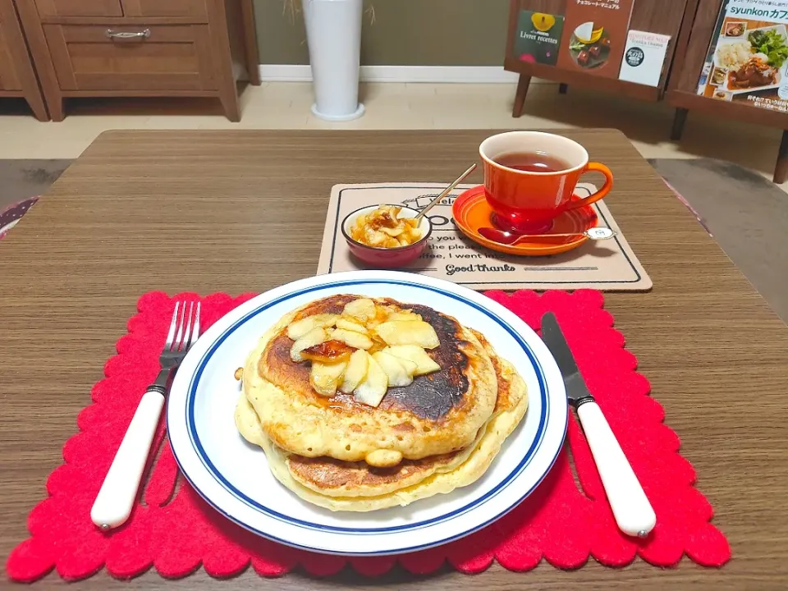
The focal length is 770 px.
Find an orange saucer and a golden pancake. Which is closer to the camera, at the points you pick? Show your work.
Orange saucer: at (481, 217), depth ≈ 78.8 cm
Golden pancake: at (398, 478), depth ≈ 46.2 cm
Depths: 46.2 < 78.8
Answer: golden pancake
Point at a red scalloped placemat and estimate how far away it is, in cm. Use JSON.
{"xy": [504, 541], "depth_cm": 46.9}
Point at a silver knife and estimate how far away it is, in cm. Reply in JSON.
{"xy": [601, 442], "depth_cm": 50.7}
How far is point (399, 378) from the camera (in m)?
0.490
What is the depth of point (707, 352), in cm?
60.9
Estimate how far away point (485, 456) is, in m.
0.485
